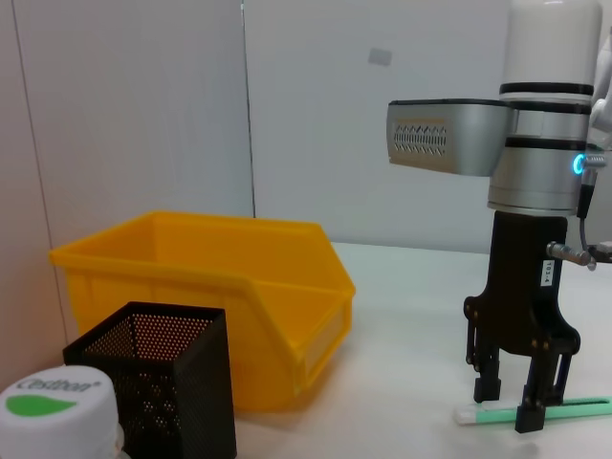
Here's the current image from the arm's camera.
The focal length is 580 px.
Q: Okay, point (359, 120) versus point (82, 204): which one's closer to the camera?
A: point (82, 204)
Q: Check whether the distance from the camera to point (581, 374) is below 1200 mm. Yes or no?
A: Yes.
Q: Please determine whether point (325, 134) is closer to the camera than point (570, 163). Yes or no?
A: No.
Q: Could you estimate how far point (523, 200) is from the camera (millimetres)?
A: 348
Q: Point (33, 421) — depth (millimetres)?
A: 152
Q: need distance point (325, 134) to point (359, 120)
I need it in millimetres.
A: 53
